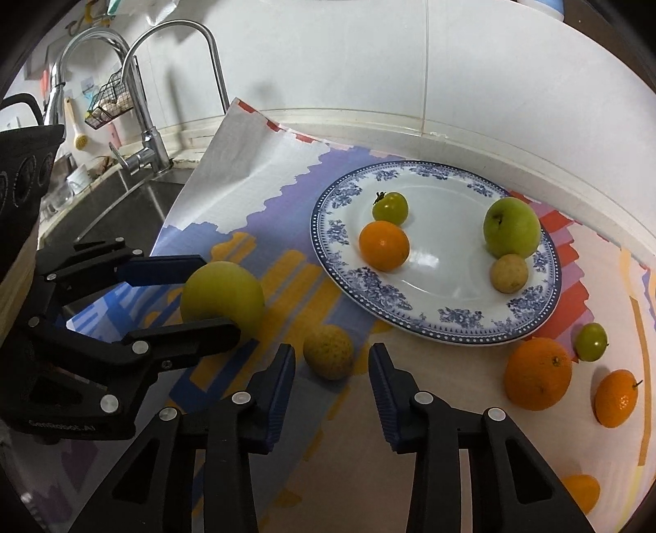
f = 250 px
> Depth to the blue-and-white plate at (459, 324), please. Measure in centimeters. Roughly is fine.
13
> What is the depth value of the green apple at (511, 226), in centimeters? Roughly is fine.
14
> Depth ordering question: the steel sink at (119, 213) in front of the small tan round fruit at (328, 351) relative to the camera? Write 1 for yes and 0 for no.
0
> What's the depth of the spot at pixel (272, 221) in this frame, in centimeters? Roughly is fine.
21
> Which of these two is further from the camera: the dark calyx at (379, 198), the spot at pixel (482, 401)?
dark calyx at (379, 198)
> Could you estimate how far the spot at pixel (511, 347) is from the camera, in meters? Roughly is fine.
0.12
